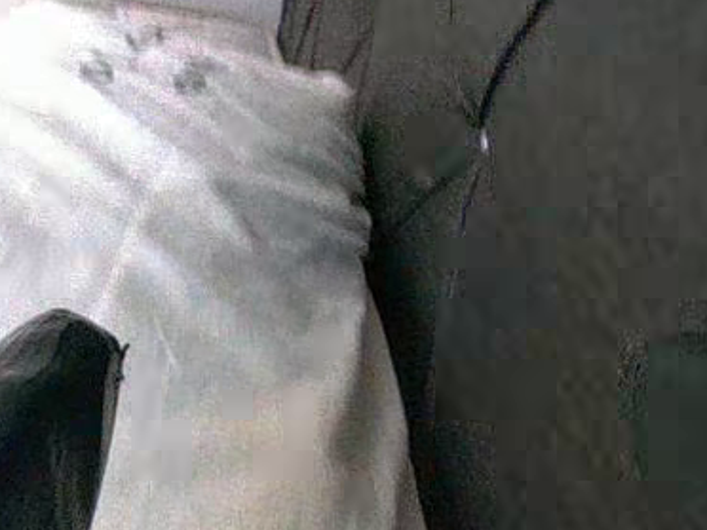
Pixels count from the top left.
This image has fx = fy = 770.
the dark headboard at pixel 618,253 depth from viewpoint: 9.1 inches
the point at 111,52 camera range: 15.5 inches
the point at 533,352 distance from lens: 10.6 inches
Euclidean the point at 111,52–the dark headboard at pixel 618,253: 10.9 inches
the point at 23,485 camera range: 2.6 inches
the point at 700,348-the point at 384,428 closer to camera: the point at 700,348
camera depth of the point at 419,130: 17.0 inches
